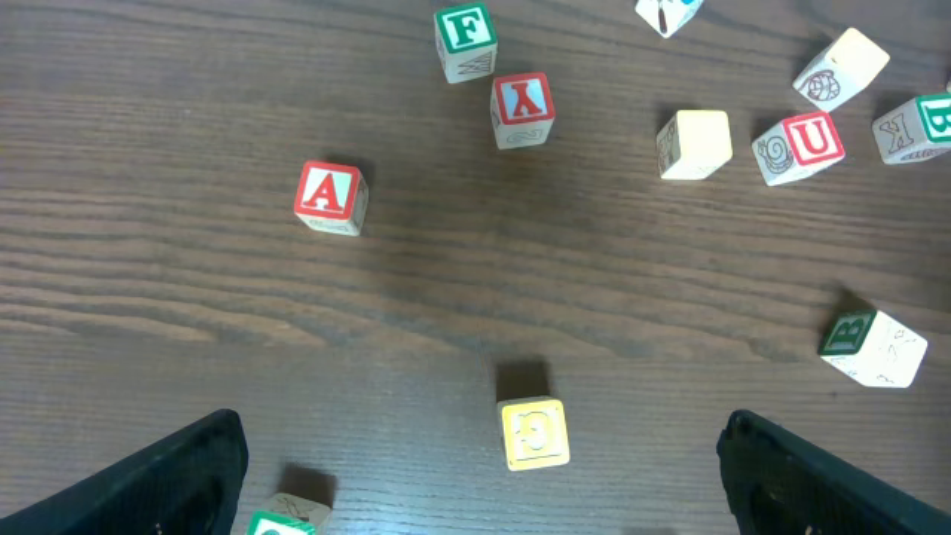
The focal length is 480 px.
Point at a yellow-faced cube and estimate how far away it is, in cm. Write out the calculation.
Pixel: (532, 415)
Opposite edges: (529, 399), (539, 467)
Span in pixels = sqrt((539 - 529)^2 + (467 - 399)^2) = 69 px
Physical span ≈ 3.2 cm
Depth = focal length * physical span / span in pixels = 480 * 3.2 / 69 = 22.3 cm
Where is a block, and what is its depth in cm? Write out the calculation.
Pixel: (843, 69)
Opposite edges: (822, 53), (861, 91)
Span in pixels = sqrt((861 - 822)^2 + (91 - 53)^2) = 54 px
Physical span ≈ 3.3 cm
Depth = focal length * physical span / span in pixels = 480 * 3.3 / 54 = 29.3 cm
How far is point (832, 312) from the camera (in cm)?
28.2
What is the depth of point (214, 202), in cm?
27.7
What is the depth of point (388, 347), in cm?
26.6
